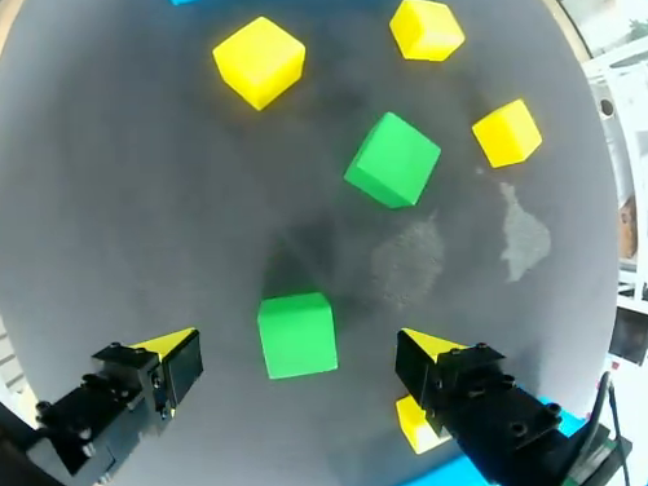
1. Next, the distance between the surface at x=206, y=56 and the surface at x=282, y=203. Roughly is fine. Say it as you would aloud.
Ninety-eight millimetres.
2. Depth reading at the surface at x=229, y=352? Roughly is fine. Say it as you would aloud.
One hundred twenty-nine millimetres.
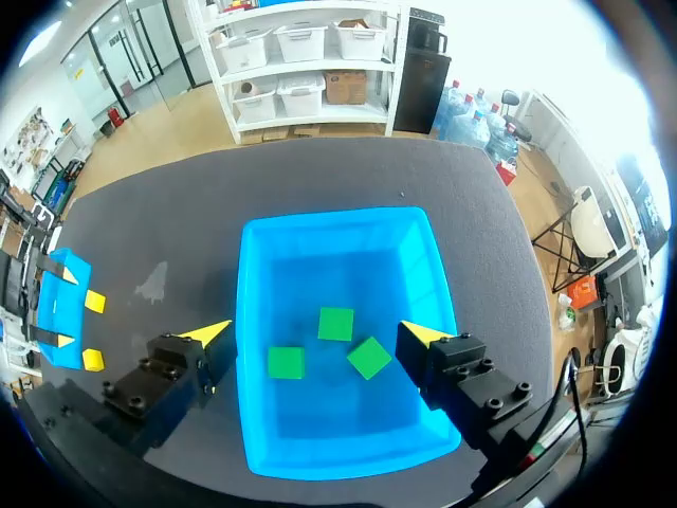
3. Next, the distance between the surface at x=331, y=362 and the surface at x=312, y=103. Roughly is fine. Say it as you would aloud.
One thousand four hundred thirty-five millimetres.
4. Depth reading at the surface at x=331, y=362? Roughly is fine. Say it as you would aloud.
Two hundred two millimetres.
